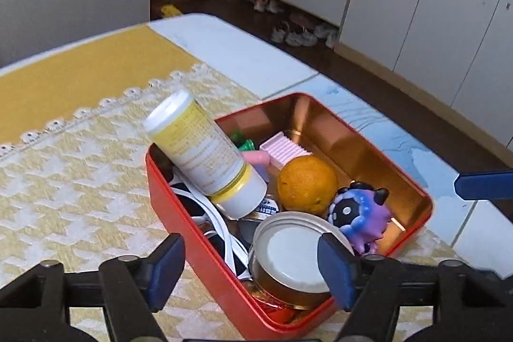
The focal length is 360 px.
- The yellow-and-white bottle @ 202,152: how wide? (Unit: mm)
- 45 millimeters.
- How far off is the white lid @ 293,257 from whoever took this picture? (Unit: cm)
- 24.6 centimeters.
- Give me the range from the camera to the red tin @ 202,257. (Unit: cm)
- 23.8 centimeters.
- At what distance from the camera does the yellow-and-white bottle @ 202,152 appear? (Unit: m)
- 0.260 meters.
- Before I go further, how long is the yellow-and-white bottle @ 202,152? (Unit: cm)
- 11.0 centimeters.
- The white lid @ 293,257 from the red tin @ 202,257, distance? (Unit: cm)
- 6.4 centimeters.
